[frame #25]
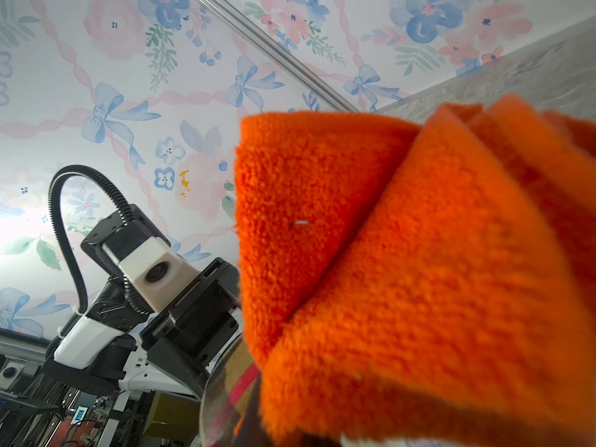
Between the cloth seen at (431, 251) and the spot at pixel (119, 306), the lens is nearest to the cloth seen at (431, 251).
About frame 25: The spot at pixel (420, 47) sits twenty-one inches from the camera.
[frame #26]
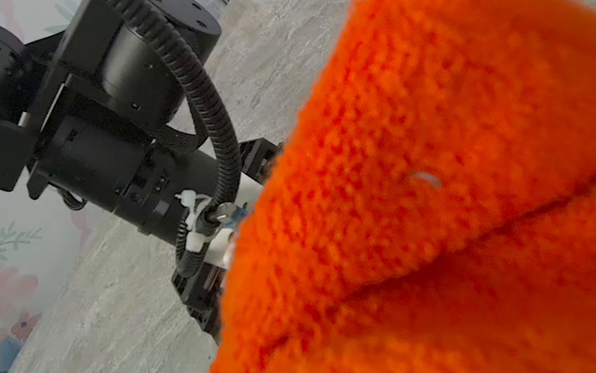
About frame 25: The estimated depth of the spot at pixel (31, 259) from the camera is twenty-five inches.
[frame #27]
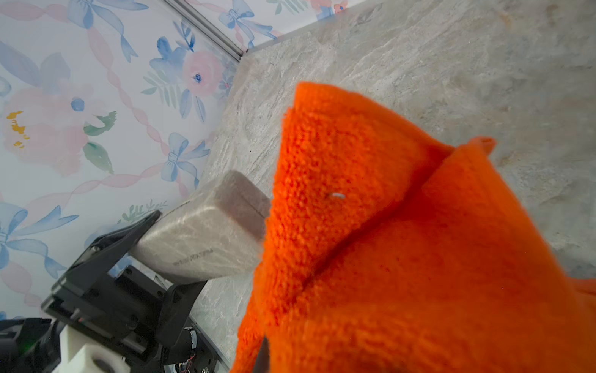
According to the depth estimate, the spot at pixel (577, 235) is ten inches from the camera.
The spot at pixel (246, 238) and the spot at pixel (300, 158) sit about four inches from each other.
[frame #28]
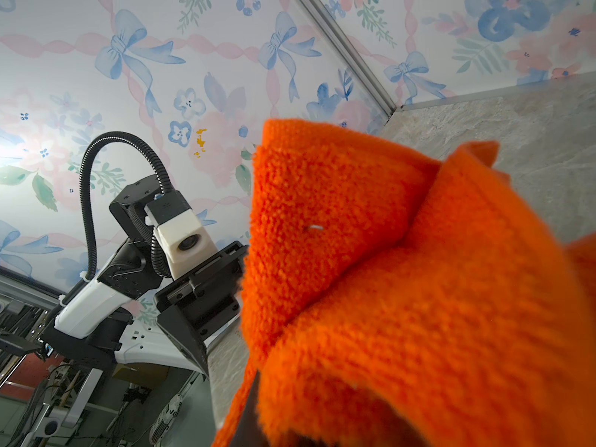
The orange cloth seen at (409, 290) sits two inches from the camera.
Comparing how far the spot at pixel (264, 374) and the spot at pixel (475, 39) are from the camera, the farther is the spot at pixel (475, 39).
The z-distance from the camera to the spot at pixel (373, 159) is three inches.
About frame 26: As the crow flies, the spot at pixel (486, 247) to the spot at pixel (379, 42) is one inch.
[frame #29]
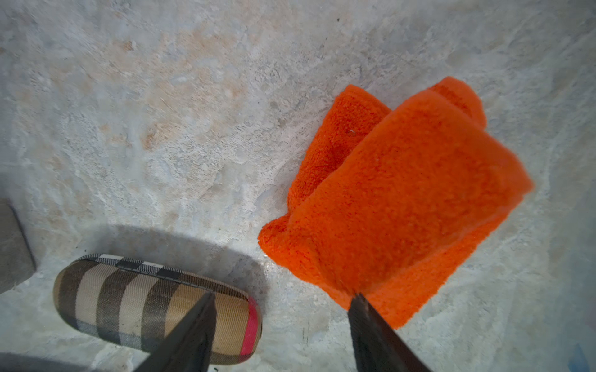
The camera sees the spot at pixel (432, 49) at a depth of six inches.
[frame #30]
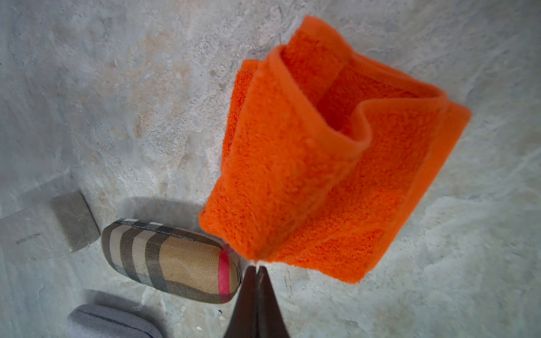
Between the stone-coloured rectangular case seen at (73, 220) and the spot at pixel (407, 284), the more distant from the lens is the stone-coloured rectangular case seen at (73, 220).
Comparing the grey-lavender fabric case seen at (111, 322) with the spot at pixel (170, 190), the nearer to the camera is the spot at pixel (170, 190).
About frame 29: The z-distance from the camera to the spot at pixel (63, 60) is six inches.
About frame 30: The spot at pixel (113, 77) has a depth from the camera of eight inches.
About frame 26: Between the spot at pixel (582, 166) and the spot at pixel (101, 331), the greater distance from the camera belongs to the spot at pixel (101, 331).
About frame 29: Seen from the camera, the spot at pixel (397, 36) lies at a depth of six inches.
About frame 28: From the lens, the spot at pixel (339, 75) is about thirty inches away.
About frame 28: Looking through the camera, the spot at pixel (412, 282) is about two inches away.
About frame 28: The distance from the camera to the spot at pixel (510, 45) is nineteen inches.
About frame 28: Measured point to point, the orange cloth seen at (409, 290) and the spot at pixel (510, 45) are twenty-five inches apart.
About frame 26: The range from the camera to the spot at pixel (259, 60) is twenty-six inches.
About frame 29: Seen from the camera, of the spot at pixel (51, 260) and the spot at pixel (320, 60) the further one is the spot at pixel (51, 260).
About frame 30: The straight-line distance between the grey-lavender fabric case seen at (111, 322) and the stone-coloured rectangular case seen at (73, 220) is five inches.
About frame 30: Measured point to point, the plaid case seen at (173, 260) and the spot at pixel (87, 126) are seven inches apart.
